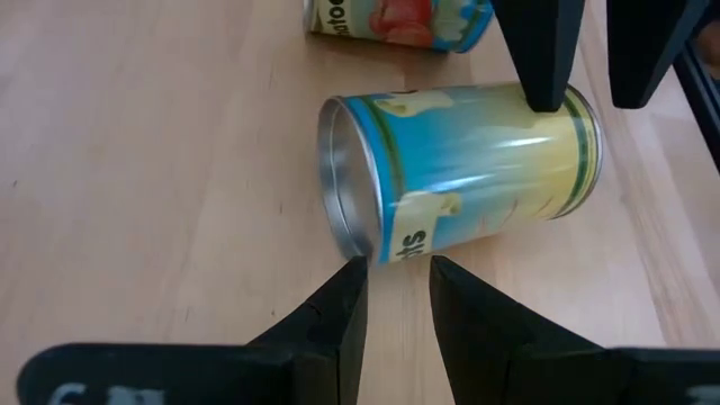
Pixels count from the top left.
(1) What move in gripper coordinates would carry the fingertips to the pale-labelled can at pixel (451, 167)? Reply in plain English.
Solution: The TCP reaches the pale-labelled can at pixel (451, 167) after a tool-frame translation of 1.9 centimetres to the right, 2.6 centimetres up and 2.1 centimetres forward.
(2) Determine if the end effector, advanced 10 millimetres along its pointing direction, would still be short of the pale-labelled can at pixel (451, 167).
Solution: yes
